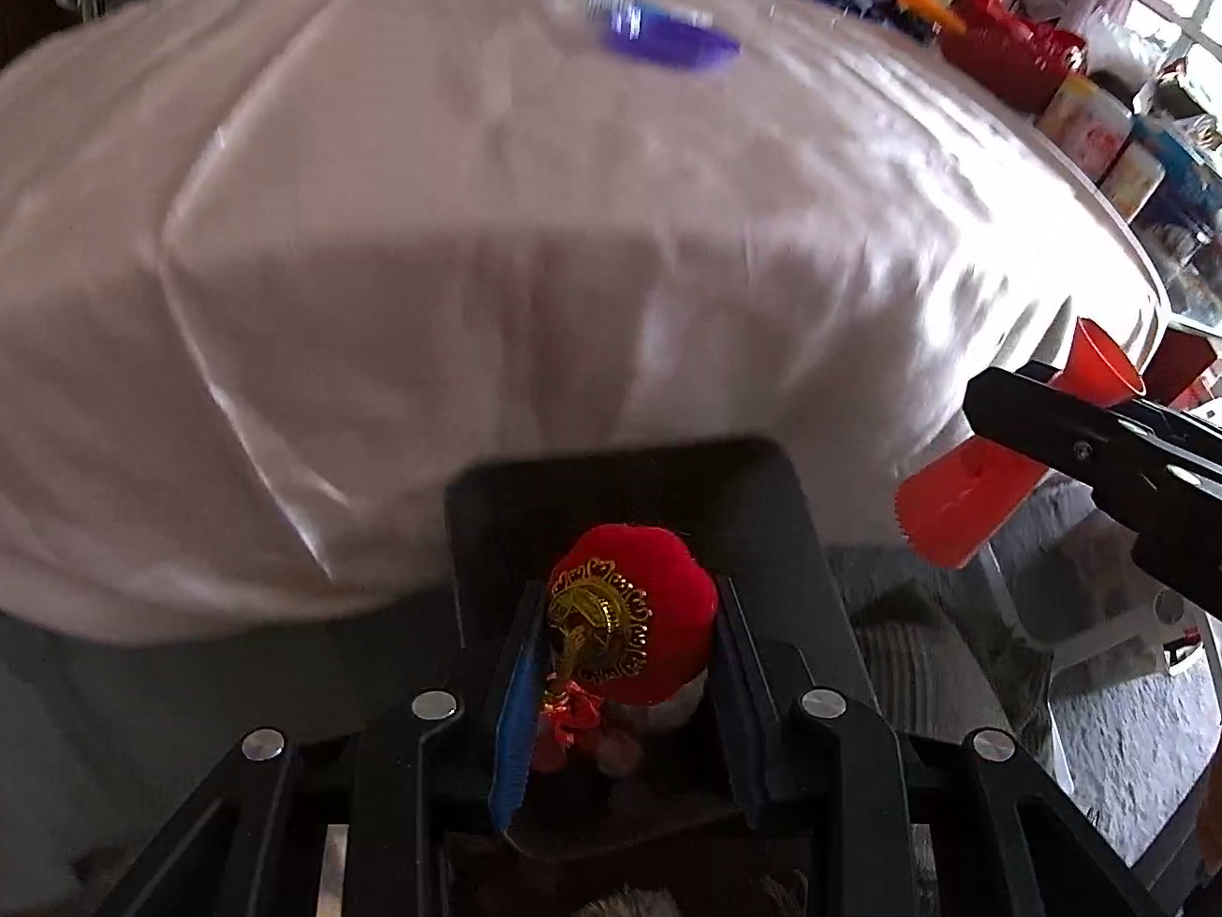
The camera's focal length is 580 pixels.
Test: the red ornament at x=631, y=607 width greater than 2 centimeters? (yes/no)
yes
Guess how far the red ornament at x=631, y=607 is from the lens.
10.2 centimeters
